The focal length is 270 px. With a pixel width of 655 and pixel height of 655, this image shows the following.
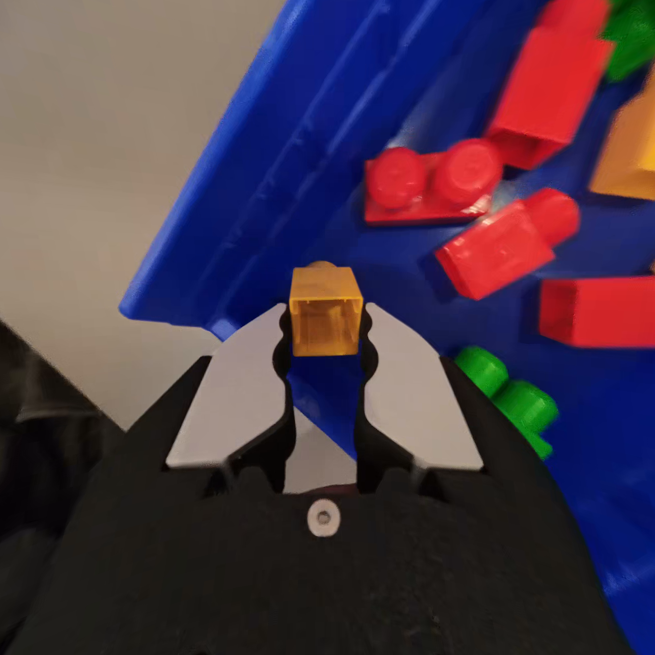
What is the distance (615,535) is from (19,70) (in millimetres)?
444

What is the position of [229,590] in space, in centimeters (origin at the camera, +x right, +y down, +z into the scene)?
(-1.5, 3.9, 4.1)

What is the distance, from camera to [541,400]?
0.468ft

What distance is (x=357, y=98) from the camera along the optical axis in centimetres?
11.2

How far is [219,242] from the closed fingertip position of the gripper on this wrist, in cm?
5.9

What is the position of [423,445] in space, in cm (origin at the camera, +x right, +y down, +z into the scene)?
(2.3, 2.8, 6.6)

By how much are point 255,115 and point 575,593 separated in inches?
5.03

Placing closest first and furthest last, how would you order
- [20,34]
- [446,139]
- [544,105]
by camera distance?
[544,105]
[446,139]
[20,34]

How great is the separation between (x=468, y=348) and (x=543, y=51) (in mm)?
136

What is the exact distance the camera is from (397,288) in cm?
17.5

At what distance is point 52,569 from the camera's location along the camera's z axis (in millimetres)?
46

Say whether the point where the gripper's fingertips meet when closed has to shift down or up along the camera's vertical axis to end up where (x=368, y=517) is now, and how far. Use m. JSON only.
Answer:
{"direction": "down", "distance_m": 0.044}

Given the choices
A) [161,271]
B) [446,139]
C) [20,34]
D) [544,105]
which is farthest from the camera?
[20,34]

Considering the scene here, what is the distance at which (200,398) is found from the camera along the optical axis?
77 mm

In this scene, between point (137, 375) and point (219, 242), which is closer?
point (219, 242)

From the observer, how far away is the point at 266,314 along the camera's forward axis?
0.115 metres

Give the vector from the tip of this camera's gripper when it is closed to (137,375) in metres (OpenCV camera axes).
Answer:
(-0.158, 0.049, 0.086)

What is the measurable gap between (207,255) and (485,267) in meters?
0.127

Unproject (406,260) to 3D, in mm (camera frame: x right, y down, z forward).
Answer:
(49, -42, 171)

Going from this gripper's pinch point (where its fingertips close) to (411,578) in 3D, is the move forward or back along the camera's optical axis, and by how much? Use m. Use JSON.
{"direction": "back", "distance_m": 0.101}

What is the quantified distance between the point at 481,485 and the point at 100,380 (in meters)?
0.292

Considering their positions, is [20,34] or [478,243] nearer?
[478,243]

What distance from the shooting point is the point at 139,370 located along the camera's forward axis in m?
0.229

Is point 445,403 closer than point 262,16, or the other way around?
point 445,403

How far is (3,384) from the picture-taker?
0.336 metres

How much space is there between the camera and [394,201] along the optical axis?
132mm

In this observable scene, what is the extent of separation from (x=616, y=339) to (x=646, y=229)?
2.66 inches
